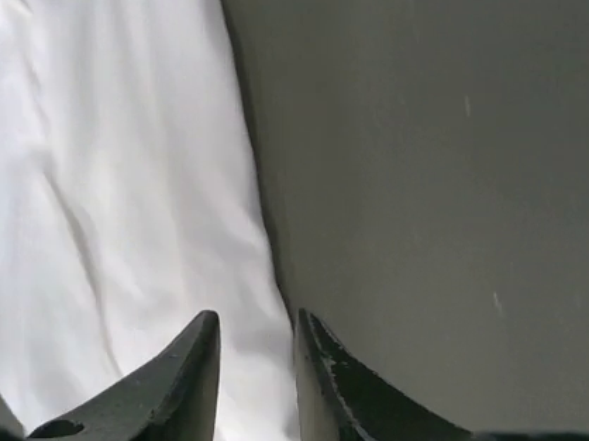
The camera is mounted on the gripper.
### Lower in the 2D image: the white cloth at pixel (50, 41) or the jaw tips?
the jaw tips

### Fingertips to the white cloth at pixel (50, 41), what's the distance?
approx. 20.0 centimeters

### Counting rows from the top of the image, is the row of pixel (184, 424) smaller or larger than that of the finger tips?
larger

